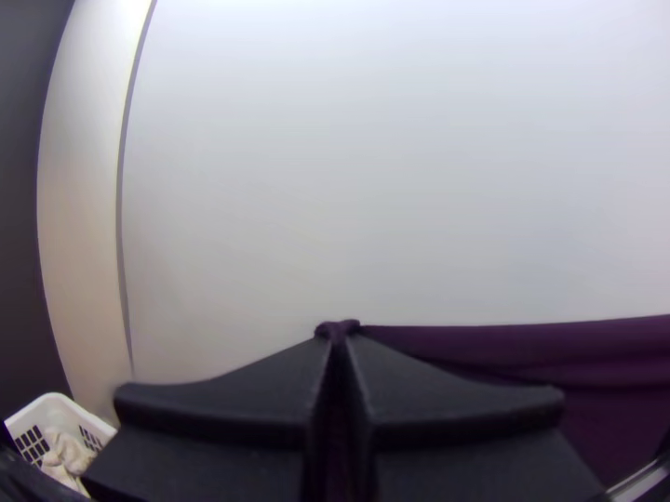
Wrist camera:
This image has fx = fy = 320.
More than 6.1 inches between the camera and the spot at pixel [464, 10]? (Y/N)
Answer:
Y.
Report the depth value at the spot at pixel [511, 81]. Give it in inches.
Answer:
14.4
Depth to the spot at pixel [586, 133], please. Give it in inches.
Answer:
13.5
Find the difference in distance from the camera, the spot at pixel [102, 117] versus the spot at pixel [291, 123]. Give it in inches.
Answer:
3.4
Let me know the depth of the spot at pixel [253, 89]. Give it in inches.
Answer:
18.0
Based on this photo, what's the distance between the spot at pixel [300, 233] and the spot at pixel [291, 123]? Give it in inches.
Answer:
6.6
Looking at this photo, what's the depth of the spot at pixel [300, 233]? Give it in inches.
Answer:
18.6
